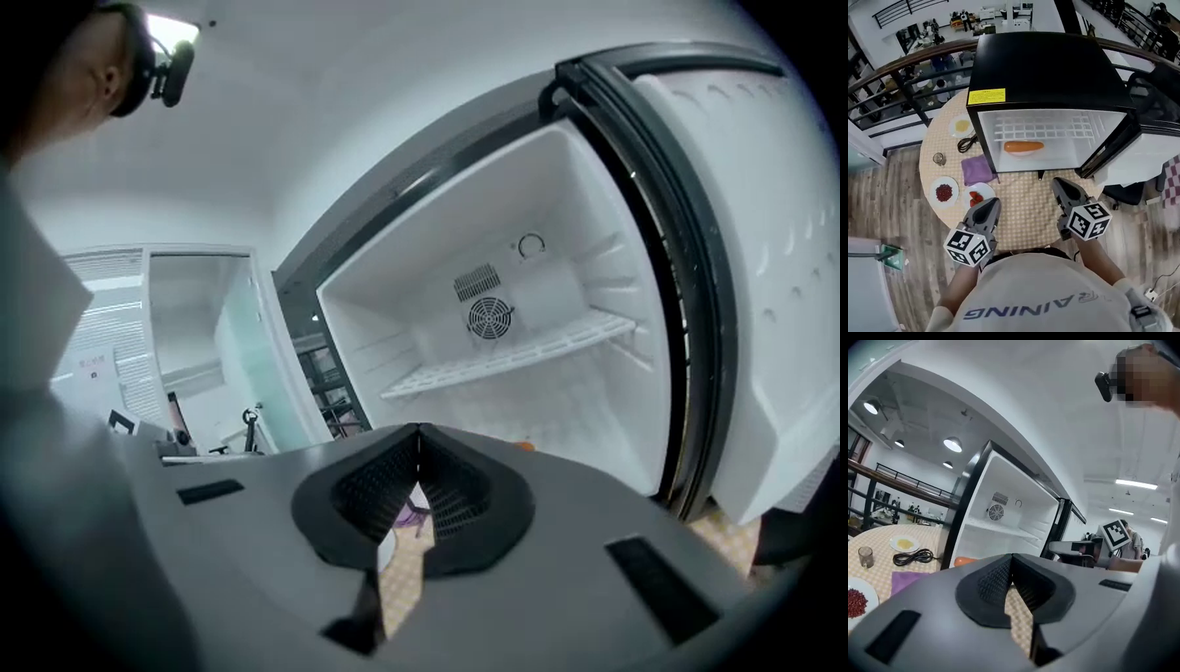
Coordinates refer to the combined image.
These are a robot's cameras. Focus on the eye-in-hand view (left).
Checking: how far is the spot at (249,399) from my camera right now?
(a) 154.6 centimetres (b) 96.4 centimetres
(a)
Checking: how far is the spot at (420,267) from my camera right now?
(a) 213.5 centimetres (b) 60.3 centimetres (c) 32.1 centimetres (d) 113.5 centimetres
(c)
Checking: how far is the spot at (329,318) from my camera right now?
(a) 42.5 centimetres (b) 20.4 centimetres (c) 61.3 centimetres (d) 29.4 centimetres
(d)
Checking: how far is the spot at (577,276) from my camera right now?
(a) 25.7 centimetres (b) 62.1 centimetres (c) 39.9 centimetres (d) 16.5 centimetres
(a)
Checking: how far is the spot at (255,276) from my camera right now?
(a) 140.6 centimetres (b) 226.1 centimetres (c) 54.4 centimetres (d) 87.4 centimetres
(a)
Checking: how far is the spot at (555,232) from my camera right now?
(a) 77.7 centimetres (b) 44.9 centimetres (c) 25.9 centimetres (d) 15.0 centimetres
(c)
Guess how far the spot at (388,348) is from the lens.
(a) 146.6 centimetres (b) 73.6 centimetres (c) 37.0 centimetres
(c)
